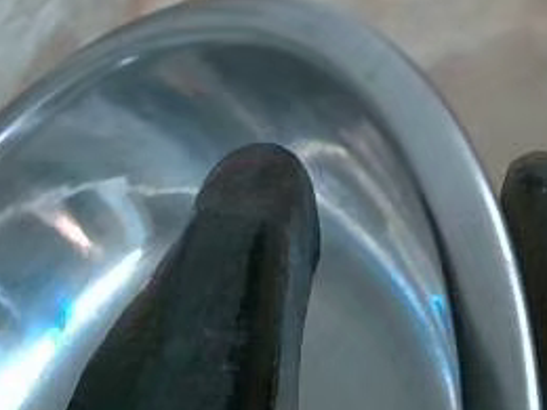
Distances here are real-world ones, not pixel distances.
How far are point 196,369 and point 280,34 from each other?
0.298 feet

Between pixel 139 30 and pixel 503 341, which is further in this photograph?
pixel 139 30

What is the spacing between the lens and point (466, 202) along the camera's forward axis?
0.093 m

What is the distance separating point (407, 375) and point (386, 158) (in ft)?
0.128

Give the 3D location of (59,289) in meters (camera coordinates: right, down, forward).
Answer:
(-0.048, 0.018, 0.197)

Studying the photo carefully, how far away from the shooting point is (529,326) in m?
0.081

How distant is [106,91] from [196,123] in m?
0.023

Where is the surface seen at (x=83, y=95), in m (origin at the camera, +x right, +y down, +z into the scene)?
(-0.041, -0.024, 0.184)

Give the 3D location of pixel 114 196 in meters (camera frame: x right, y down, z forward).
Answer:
(-0.034, -0.002, 0.188)

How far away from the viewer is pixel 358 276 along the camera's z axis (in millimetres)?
146

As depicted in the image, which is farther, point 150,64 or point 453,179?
point 150,64

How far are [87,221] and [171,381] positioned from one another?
13.3 cm

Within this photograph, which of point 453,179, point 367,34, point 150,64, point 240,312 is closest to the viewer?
point 240,312

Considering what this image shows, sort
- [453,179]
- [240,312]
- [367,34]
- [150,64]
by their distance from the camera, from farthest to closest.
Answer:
1. [150,64]
2. [367,34]
3. [453,179]
4. [240,312]

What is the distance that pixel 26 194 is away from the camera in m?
0.194

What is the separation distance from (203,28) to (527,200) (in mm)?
87

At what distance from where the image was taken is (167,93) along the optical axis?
17.3cm

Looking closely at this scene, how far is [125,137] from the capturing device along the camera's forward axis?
182 millimetres

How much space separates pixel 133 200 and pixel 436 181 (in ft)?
0.336

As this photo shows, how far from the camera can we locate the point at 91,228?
19.2cm

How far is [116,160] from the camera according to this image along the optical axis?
0.185 meters

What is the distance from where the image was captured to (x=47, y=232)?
0.194 m
